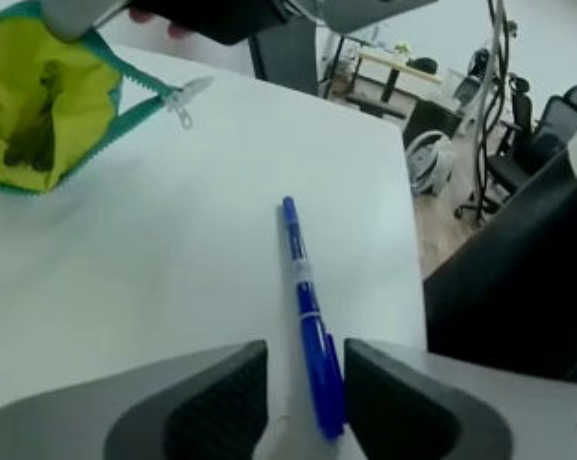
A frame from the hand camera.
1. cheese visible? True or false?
False
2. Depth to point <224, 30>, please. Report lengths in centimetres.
12.7 cm
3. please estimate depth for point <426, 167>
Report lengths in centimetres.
161.2 cm
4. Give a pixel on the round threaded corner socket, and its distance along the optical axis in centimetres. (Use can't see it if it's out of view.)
can't see it
